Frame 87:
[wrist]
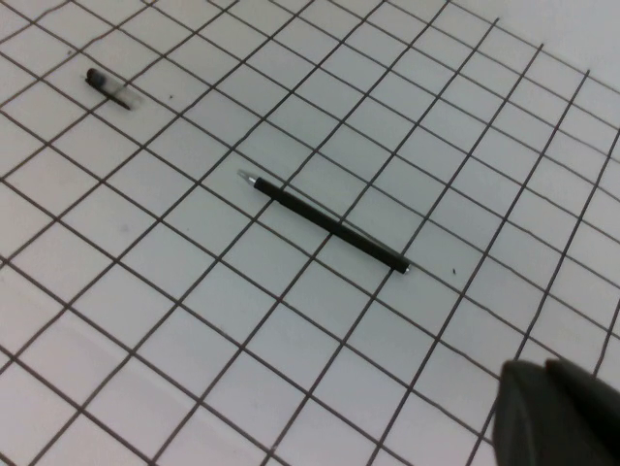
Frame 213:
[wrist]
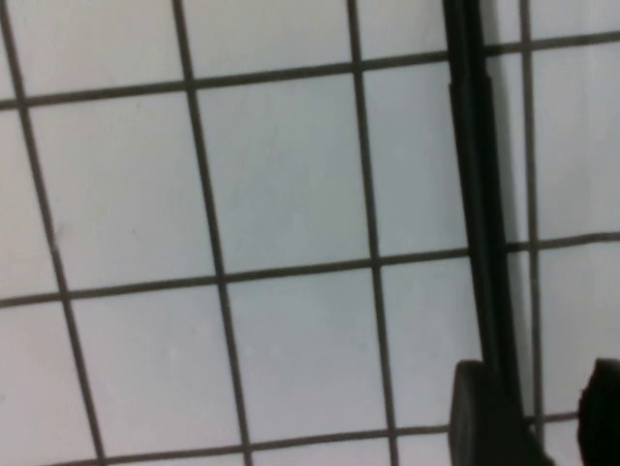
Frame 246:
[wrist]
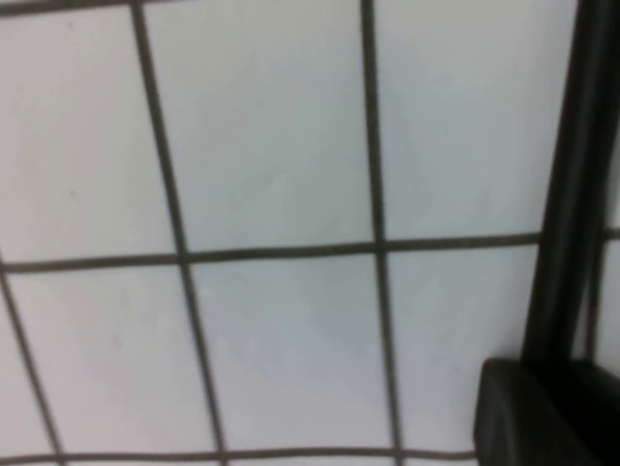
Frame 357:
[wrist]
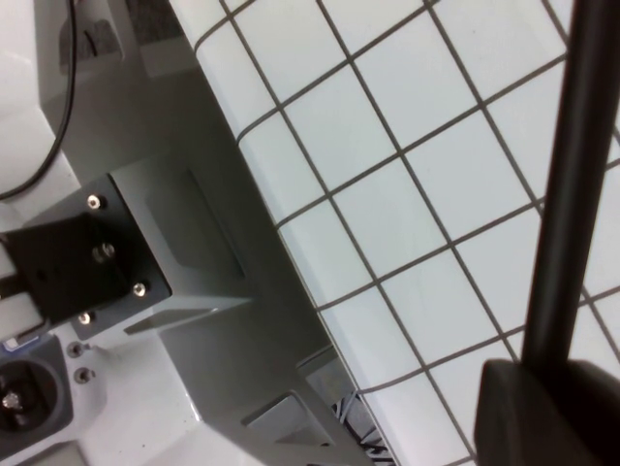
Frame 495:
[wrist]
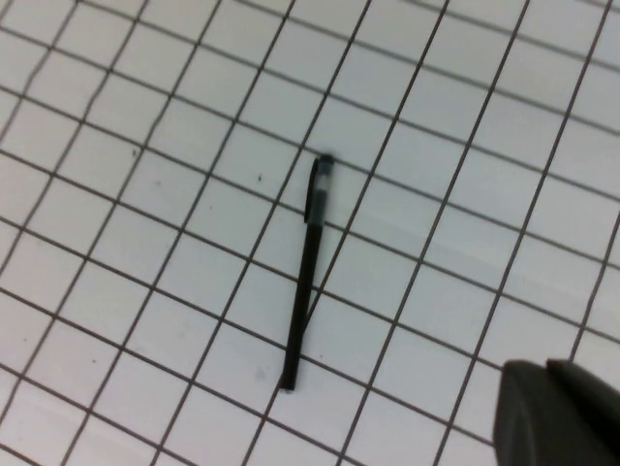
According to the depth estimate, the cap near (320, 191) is 40 cm from the camera.
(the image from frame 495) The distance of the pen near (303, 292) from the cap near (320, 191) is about 7 cm.
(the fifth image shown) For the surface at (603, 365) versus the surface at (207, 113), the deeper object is the surface at (207, 113).
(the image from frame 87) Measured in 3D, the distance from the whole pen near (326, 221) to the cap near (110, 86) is 20 cm.
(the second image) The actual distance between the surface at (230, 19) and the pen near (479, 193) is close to 8 cm.
